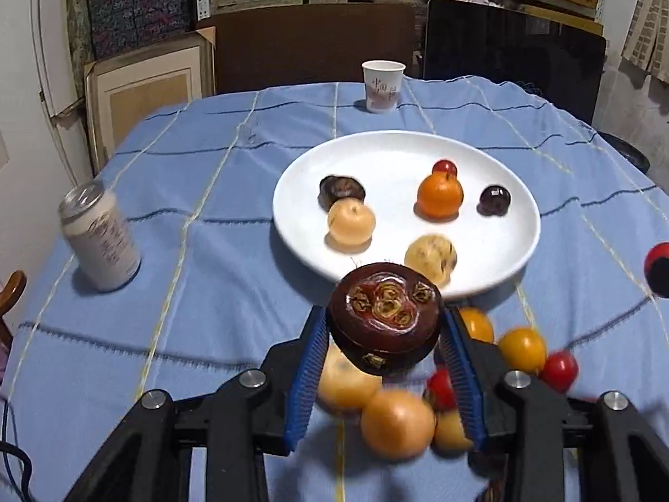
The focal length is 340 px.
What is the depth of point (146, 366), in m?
0.196
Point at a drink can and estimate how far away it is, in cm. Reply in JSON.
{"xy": [99, 235], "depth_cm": 21.0}
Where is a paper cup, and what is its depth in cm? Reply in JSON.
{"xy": [382, 84], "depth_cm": 52.0}
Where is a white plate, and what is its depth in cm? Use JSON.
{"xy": [300, 232], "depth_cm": 28.8}
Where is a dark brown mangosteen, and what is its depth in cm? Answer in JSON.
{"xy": [385, 318], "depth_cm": 10.8}
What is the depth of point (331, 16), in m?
1.138
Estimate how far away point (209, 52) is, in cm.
105.4
